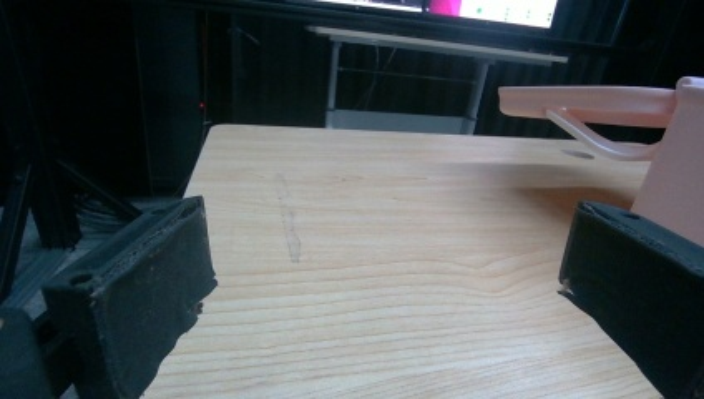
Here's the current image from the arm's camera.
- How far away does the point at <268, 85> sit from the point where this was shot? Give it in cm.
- 137.8cm
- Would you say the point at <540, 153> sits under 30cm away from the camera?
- No
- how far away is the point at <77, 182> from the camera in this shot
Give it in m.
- 1.057m
